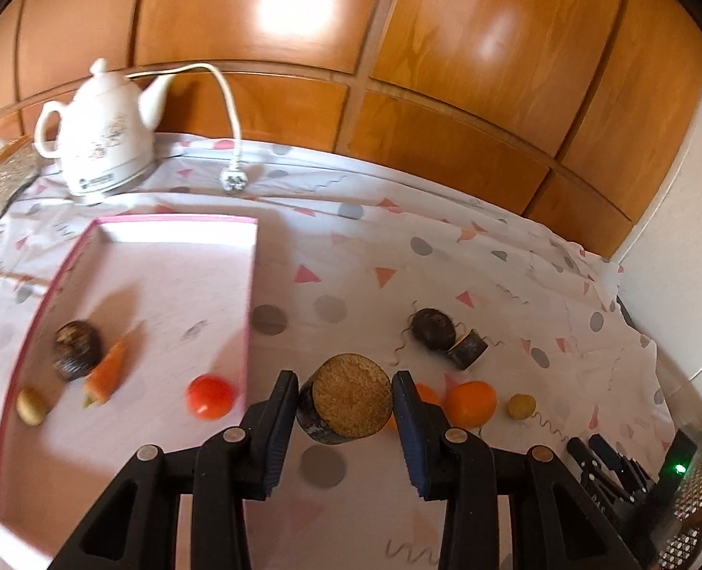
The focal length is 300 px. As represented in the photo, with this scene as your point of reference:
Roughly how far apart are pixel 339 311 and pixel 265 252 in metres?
0.094

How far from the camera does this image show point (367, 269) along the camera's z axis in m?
0.305

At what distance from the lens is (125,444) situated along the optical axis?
0.413ft

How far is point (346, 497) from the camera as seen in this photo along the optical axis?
150mm

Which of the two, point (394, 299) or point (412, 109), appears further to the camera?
point (412, 109)

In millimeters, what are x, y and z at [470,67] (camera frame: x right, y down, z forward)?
(179, -327, 326)

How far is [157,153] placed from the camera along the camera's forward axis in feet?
1.184

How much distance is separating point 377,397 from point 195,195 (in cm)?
29.9

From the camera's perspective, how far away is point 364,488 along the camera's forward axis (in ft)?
0.512

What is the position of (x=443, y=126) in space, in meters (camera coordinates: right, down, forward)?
(0.145, -0.250, 0.403)

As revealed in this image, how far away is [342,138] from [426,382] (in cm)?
37.5

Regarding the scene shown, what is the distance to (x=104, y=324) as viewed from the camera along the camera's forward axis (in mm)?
175

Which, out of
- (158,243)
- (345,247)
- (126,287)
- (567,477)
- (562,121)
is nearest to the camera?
(567,477)

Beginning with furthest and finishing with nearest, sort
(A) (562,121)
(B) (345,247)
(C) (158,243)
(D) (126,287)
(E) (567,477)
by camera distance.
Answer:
1. (A) (562,121)
2. (B) (345,247)
3. (C) (158,243)
4. (D) (126,287)
5. (E) (567,477)

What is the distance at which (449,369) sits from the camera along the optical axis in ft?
0.804

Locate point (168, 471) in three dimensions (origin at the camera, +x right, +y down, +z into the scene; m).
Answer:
(-0.049, 0.049, 0.056)

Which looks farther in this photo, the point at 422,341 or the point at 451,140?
the point at 451,140

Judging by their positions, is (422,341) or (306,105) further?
(306,105)

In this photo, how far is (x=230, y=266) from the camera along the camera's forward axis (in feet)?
0.822

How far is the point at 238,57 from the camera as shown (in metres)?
0.310

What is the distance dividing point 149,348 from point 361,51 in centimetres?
43.5

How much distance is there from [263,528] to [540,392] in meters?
0.287
